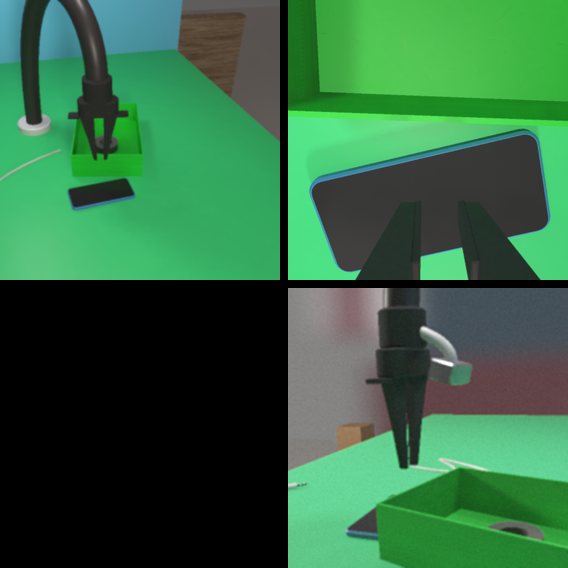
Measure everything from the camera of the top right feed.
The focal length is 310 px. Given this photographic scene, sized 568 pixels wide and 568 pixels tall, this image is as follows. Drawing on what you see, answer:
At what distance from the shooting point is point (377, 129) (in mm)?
185

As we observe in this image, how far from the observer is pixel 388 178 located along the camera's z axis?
184 mm

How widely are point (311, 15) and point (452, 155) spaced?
4.18 inches

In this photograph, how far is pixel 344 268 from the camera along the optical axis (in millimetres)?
200

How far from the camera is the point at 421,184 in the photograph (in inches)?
7.31

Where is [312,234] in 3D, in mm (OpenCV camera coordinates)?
(-76, 62, 202)

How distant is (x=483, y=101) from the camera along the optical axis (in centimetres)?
16.4

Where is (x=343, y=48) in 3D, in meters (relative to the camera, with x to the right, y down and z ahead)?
(-0.046, -0.050, 0.169)

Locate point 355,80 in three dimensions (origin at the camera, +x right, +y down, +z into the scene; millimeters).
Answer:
(-41, -33, 174)

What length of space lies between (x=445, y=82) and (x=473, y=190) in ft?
0.219

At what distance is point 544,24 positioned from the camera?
0.552 feet

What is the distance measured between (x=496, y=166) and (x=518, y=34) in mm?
75

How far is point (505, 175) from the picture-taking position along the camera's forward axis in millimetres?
185

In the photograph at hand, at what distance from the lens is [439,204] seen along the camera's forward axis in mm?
190

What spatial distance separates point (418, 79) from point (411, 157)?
4.5cm

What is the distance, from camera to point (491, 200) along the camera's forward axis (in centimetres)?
19.0

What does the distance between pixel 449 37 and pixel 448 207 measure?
0.100 meters
